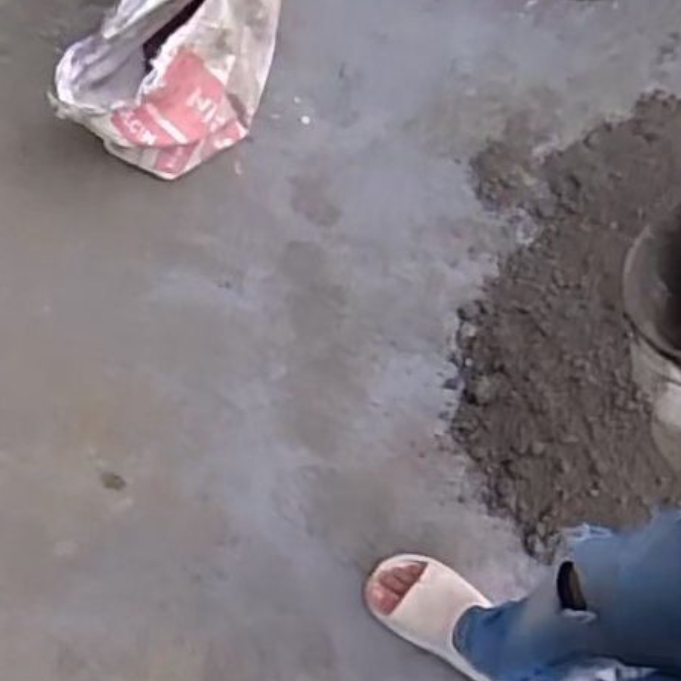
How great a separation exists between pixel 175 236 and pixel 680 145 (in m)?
0.807

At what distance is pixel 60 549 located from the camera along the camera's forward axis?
1.210 m

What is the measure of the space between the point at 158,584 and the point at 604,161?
950mm

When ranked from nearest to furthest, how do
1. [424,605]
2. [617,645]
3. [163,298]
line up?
[617,645] < [424,605] < [163,298]

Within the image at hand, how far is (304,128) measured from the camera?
1514 mm

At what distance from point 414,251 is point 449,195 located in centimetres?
11.9

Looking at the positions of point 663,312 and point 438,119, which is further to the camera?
point 438,119

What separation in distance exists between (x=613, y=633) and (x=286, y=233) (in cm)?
82.9

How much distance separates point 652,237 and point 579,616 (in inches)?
13.92

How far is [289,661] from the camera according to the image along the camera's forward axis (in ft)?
4.154

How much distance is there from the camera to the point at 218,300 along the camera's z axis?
1403mm

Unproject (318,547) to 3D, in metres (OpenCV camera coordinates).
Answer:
(-0.035, 0.306, 1.316)

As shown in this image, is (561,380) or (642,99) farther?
(642,99)

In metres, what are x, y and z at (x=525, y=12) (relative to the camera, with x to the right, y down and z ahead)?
(0.311, -0.561, 1.609)

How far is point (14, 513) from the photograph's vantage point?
1.201m

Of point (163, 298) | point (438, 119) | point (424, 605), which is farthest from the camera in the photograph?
point (438, 119)

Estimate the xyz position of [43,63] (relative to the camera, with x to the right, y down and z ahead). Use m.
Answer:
(-0.476, -0.442, 1.409)

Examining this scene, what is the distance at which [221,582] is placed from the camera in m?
1.267

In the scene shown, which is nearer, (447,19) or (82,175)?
(82,175)

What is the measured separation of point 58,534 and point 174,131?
0.604 meters

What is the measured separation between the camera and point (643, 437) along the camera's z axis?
1.303m

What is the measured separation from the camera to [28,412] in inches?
49.27

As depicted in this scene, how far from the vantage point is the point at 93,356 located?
1.317 meters
